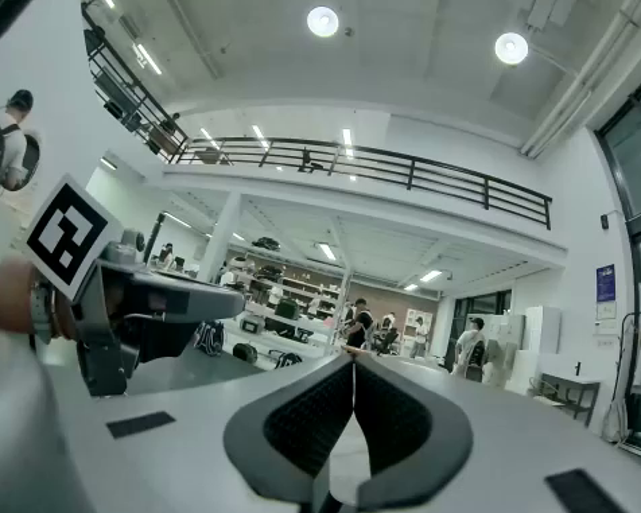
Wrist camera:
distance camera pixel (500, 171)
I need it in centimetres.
240.8 cm.
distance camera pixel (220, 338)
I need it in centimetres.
232.2 cm.
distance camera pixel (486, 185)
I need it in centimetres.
234.0 cm.
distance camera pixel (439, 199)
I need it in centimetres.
222.2 cm.
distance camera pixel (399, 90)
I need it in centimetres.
291.2 cm.
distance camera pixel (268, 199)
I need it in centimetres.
294.7 cm.
